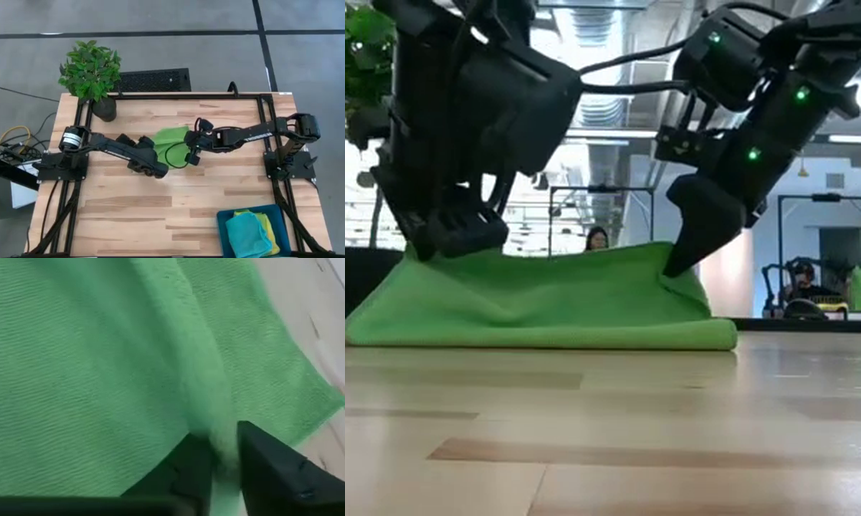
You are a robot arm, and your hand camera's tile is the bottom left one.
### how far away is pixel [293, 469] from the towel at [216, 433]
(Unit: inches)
1.1 inches

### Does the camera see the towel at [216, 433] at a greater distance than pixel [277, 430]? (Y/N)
N

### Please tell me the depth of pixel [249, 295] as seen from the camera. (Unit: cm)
20.6 centimeters

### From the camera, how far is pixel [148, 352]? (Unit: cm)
15.9 centimeters

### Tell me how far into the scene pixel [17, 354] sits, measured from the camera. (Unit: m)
0.161 meters

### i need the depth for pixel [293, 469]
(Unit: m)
0.068 meters

